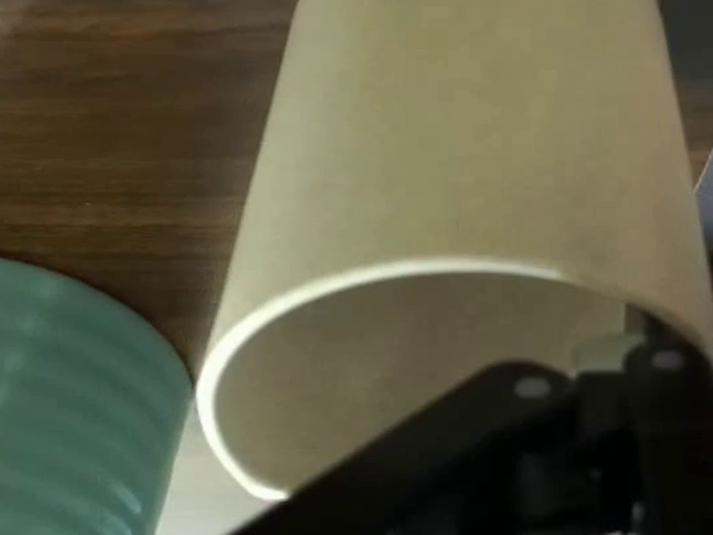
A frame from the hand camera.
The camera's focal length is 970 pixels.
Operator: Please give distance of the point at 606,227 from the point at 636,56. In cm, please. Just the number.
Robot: 4.9
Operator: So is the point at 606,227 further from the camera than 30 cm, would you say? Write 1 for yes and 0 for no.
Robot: 0
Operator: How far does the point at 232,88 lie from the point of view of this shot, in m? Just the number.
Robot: 0.274
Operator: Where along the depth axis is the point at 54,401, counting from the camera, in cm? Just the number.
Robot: 31.8
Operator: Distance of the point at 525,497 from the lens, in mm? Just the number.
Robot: 121
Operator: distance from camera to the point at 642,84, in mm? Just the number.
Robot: 164
